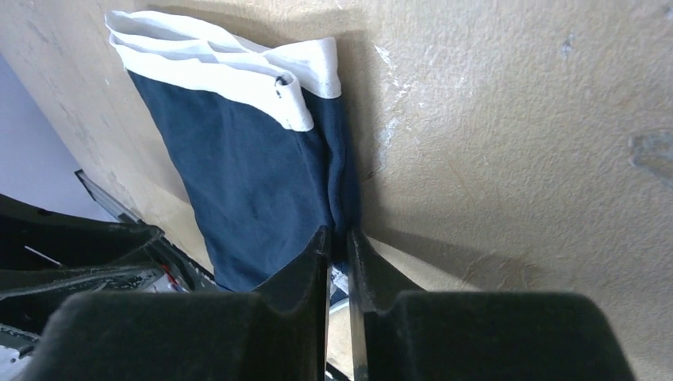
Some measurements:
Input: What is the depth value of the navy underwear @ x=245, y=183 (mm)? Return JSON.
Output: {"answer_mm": 184}
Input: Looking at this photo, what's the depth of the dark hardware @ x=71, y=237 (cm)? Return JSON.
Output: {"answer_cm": 26.2}
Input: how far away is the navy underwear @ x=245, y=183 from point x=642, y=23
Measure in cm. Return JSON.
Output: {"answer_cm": 16.4}
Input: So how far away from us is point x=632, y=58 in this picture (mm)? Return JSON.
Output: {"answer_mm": 65}
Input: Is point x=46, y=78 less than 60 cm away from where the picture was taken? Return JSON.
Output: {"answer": true}
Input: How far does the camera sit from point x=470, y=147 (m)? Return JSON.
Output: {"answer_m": 0.098}
